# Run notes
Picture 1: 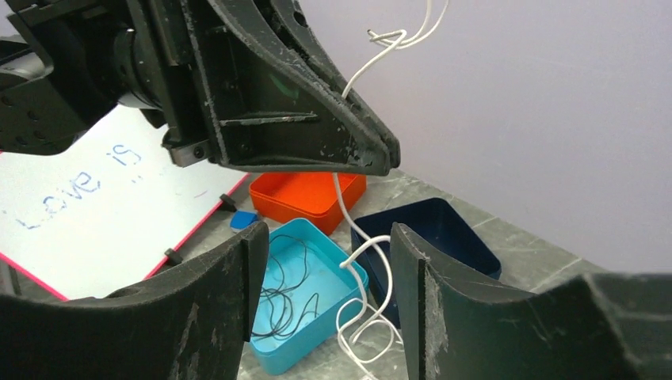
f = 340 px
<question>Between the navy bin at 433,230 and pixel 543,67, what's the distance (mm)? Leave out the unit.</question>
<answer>317</answer>
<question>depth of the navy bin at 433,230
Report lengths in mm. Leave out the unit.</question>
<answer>636</answer>
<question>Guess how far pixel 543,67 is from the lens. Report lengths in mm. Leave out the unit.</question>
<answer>493</answer>
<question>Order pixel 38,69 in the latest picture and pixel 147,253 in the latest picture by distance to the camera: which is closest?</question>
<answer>pixel 38,69 in the latest picture</answer>
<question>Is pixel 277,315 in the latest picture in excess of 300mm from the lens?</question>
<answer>Yep.</answer>
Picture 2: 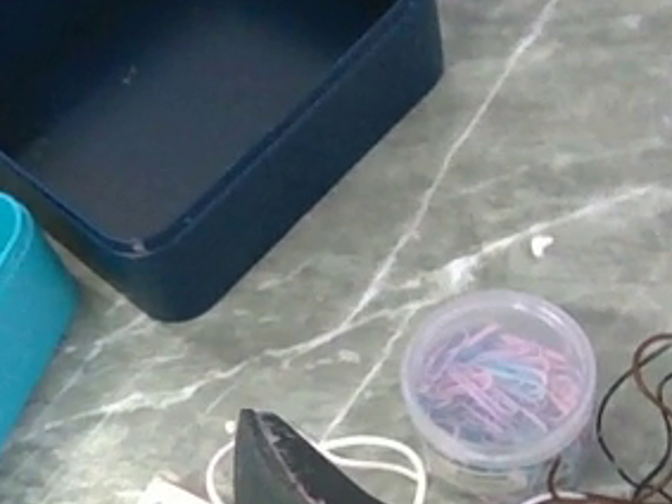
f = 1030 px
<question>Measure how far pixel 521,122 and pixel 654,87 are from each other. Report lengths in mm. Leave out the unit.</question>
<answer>54</answer>
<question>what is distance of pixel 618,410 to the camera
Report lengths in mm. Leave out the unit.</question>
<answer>387</answer>
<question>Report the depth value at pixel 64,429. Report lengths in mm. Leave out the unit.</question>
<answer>417</answer>
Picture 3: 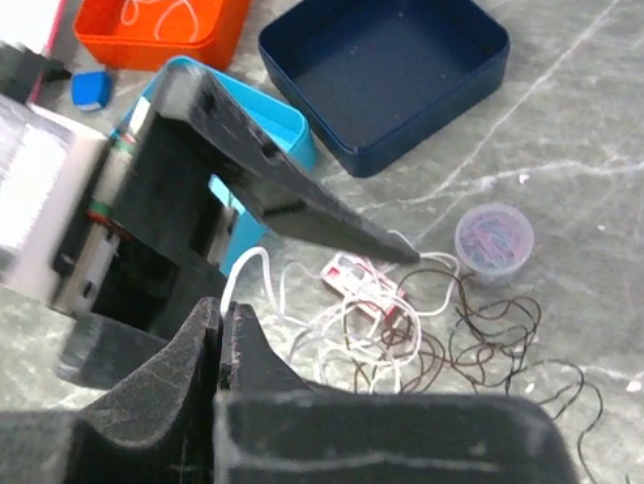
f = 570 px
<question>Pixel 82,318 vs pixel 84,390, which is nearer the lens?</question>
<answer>pixel 82,318</answer>
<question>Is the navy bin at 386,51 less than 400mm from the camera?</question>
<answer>Nope.</answer>
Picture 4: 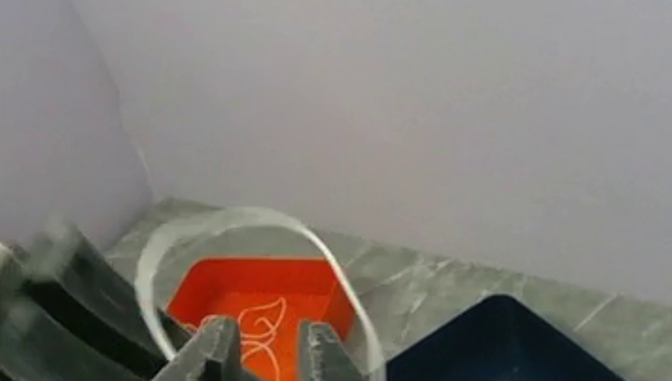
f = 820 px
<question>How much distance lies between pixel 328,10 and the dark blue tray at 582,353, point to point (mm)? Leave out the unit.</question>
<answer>395</answer>
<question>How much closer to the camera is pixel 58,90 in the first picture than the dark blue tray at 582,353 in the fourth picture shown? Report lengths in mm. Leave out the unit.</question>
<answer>512</answer>
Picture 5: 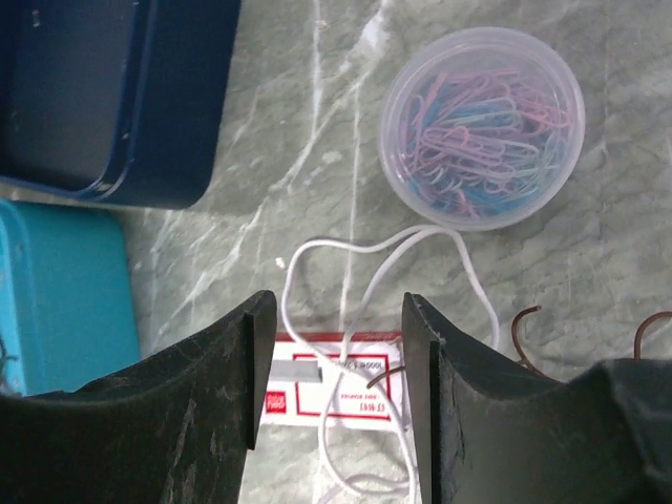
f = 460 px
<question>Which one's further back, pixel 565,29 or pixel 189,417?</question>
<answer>pixel 565,29</answer>
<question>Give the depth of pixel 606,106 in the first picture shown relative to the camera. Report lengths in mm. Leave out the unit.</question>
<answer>458</answer>
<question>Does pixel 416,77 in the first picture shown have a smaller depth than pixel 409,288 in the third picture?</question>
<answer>Nope.</answer>
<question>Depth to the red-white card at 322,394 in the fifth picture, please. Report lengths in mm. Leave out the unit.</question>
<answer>192</answer>
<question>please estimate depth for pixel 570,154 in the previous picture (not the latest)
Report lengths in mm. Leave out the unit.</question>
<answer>756</answer>
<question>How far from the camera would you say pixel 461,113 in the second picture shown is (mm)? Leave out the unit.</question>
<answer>474</answer>
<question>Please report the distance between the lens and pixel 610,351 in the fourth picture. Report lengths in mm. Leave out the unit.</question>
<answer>765</answer>
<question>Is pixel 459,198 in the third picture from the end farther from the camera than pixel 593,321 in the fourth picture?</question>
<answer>Nope.</answer>
